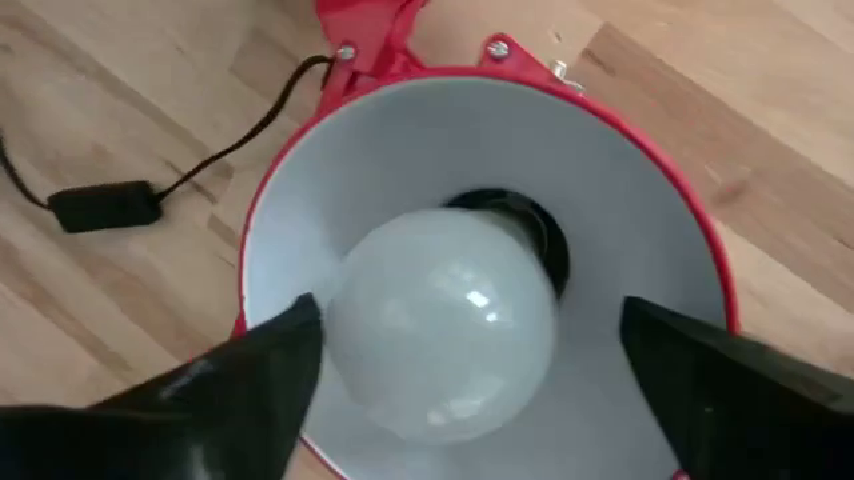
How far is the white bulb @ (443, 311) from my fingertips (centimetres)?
1.1 centimetres
